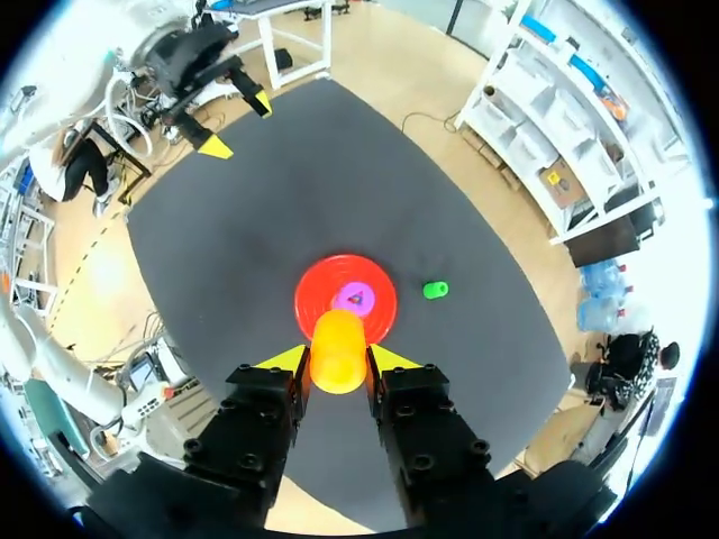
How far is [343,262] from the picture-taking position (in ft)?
1.298

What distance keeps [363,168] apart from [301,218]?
162 mm

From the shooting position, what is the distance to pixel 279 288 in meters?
0.403

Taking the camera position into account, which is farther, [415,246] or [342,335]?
[415,246]

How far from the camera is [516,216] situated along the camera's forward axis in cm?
123.7

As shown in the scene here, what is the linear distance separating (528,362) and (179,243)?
81.9 centimetres

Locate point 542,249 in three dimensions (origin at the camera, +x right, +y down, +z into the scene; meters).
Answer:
(1.324, -0.083, 1.201)

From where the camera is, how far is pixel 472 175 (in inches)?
50.54

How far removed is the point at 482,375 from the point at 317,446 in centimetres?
35.5

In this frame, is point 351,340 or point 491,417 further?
point 491,417

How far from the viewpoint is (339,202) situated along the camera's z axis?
440mm

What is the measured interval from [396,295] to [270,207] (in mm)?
283

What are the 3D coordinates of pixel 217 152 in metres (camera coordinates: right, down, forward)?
(-0.149, -0.128, 0.225)

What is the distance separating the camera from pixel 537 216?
1246mm

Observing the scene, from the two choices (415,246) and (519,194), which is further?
(519,194)

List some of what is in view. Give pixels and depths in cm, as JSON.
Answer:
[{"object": "orange cylinder", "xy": [337, 352], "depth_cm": 10.2}]

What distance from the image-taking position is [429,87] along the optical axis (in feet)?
4.784

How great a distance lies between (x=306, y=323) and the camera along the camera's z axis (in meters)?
0.373
